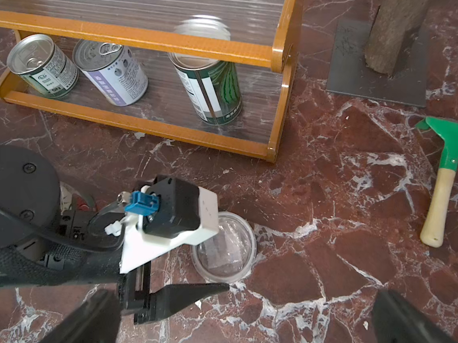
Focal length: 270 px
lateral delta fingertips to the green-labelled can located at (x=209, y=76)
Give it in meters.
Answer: 0.043 meters left
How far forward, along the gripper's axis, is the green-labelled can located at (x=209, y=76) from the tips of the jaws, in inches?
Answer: roughly 9.8 inches
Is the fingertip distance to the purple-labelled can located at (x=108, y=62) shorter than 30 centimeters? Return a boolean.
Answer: false
